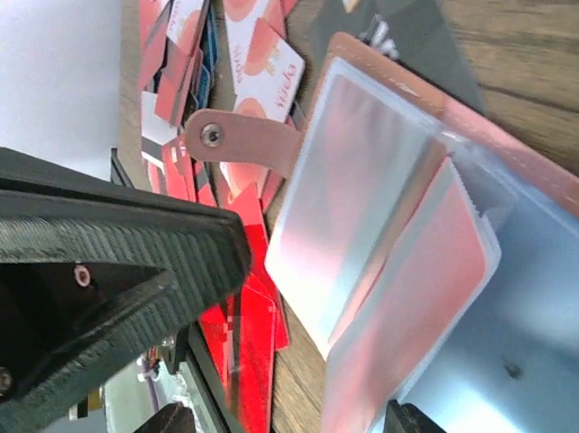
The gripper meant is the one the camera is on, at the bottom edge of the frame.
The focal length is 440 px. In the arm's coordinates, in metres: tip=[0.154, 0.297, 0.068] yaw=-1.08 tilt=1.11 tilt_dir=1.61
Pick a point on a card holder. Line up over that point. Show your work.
Card holder: at (534, 380)
Going straight down, the gripper lands at: (371, 411)
Gap right in the picture ≈ 0.022 m
Gap up in the picture ≈ 0.009 m
Picture right, in the arm's axes = (cos(yaw), sin(yaw)) = (cos(-1.08), sin(-1.08)) = (0.471, -0.882)
Picture up, in the arm's axes = (-sin(yaw), cos(yaw)) = (0.882, 0.471)
Move = gap right × picture right + gap up × picture up = 0.022 × (0.471, -0.882) + 0.009 × (0.882, 0.471) = (0.018, -0.015) m
Goal = tip + move = (0.154, 0.297) + (0.018, -0.015) = (0.172, 0.282) m
Length of the move = √(0.018² + (-0.015)²) = 0.023 m
Lined up to begin with (within 0.02 m)? 0.023 ≥ 0.02, so no
